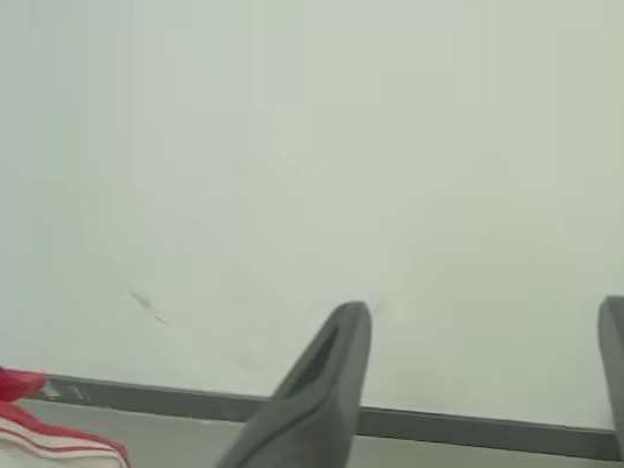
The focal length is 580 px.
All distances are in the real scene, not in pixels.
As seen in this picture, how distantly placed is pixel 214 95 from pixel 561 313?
35.3cm

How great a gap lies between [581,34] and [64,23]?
0.404 meters

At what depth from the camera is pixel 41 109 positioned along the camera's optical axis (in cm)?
58.5

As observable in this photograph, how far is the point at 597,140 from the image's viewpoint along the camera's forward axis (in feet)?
1.304

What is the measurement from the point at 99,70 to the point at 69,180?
0.434 ft

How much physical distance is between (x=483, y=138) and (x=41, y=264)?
0.516 meters

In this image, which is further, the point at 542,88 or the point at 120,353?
the point at 120,353

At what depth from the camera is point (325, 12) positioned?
0.435 metres

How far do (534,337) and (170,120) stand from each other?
0.379 metres

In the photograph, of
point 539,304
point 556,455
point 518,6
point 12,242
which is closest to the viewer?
point 518,6

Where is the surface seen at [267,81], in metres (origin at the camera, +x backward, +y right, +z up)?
(-0.482, -0.031, 0.119)

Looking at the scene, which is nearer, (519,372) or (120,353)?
(519,372)

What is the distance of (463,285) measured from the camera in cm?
51.3

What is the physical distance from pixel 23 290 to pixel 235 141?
37.6 centimetres

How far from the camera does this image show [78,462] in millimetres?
315

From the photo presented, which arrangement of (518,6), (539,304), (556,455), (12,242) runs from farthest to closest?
(12,242) > (556,455) > (539,304) > (518,6)

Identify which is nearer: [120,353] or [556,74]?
[556,74]

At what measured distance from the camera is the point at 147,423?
0.781 m

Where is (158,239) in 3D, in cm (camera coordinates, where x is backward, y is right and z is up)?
(-62.3, -14.7, -0.7)

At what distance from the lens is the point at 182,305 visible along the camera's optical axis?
66.5 cm

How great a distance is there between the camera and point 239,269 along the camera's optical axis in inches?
23.81

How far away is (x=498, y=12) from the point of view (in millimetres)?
385

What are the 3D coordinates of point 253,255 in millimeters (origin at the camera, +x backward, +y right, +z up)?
(-587, -53, -21)
